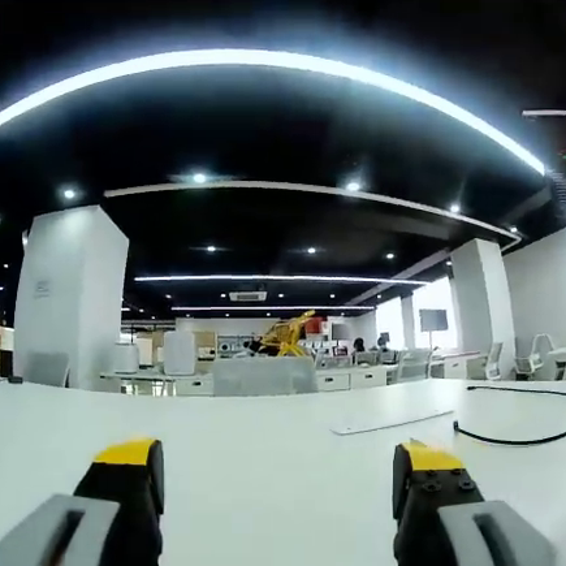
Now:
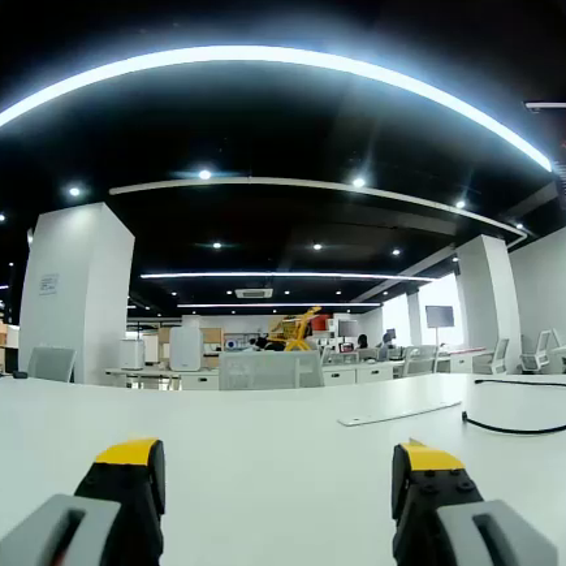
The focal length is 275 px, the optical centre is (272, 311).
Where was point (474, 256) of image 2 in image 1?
[468, 260]
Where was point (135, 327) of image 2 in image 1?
[130, 329]
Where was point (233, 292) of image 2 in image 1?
[227, 295]
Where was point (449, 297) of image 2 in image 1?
[443, 300]
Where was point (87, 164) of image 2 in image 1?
[83, 166]
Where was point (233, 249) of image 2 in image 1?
[227, 252]
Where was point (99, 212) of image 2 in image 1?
[94, 215]
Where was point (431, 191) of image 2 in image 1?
[425, 196]
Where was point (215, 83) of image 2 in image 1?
[211, 87]
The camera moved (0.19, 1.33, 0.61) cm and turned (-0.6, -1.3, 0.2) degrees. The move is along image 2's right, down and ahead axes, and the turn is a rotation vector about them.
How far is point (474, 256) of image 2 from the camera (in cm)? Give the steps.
Same point in image 1: (468, 260)
Lens distortion: too large to triangulate
Estimated depth ≈ 359.6 cm
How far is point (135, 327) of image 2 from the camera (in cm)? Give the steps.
Same point in image 1: (130, 329)
Lens distortion: too large to triangulate
Estimated depth ≈ 559.7 cm
